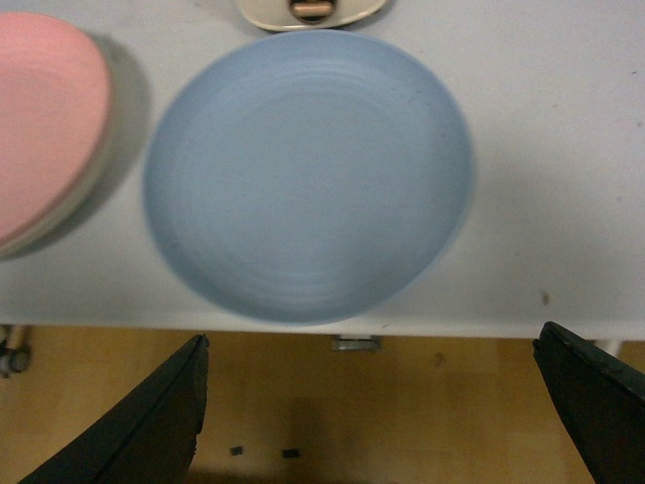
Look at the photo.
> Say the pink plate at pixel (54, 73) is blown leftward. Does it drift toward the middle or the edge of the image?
the edge
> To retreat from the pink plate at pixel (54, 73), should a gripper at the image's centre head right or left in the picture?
right
